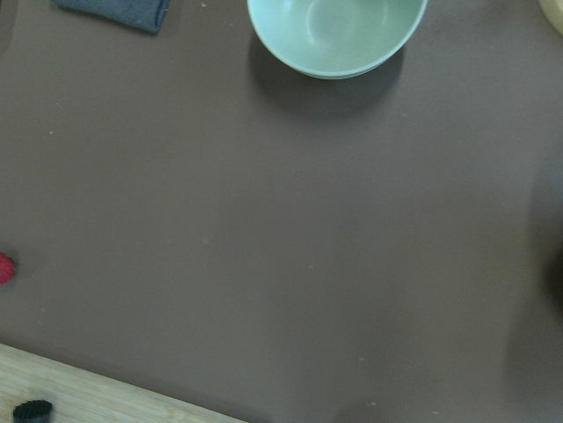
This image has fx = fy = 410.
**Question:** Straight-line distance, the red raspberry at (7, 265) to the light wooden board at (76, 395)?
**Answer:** The actual distance between the red raspberry at (7, 265) and the light wooden board at (76, 395) is close to 5.6 in.

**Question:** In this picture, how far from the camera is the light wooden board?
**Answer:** The z-distance from the camera to the light wooden board is 15.5 in.

